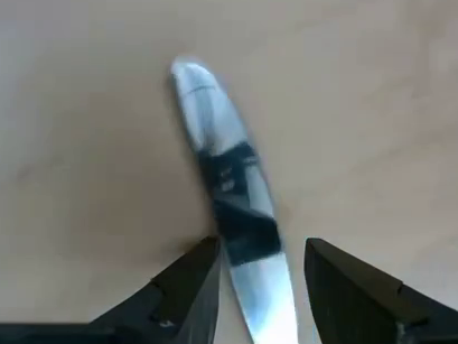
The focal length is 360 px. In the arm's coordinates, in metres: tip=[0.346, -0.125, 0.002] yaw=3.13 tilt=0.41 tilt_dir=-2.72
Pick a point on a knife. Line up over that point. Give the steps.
Knife: pixel (246, 226)
Where the gripper would land: (245, 248)
Offset right in the picture ≈ 0.001 m
Offset up in the picture ≈ 0.007 m
Picture right, in the arm's axes = (cos(yaw), sin(yaw)) = (cos(3.13), sin(3.13)) = (-1.000, 0.012)
Picture up, in the arm's axes = (-sin(yaw), cos(yaw)) = (-0.012, -1.000)
Move = offset right × picture right + offset up × picture up = 0.001 × (-1.000, 0.012) + 0.007 × (-0.012, -1.000) = (-0.001, -0.007) m
Goal = tip + move = (0.346, -0.125) + (-0.001, -0.007) = (0.345, -0.132) m
Distance to move = √((-0.001)² + (-0.007)²) = 0.007 m
Lined up before moving (within 0.02 m)? 0.007 < 0.02, so yes
